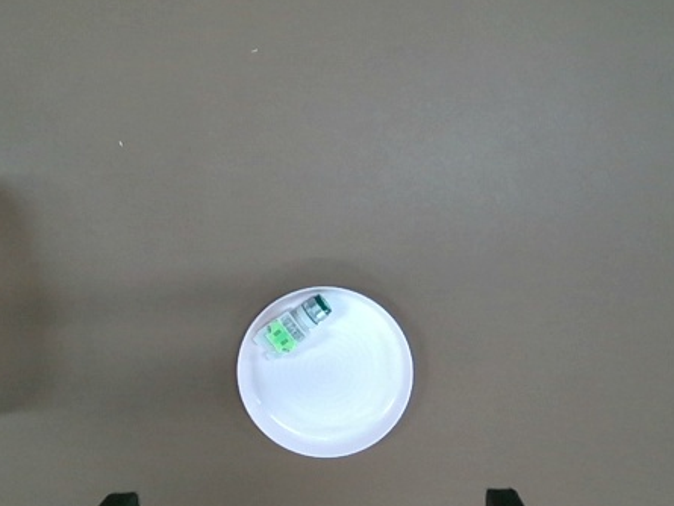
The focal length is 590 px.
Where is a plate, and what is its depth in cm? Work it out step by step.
Position in the image: (329, 399)
Opposite edges: (263, 310), (385, 432)
Apparent size = √((385 − 263)² + (432 − 310)²) = 173 px
Physical size ≈ 18.4 cm
Distance = focal length × physical size / apparent size = 590 × 18.4 / 173 = 62.8 cm
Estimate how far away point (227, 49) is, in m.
0.591
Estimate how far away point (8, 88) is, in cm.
59.9
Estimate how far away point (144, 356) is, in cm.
63.4
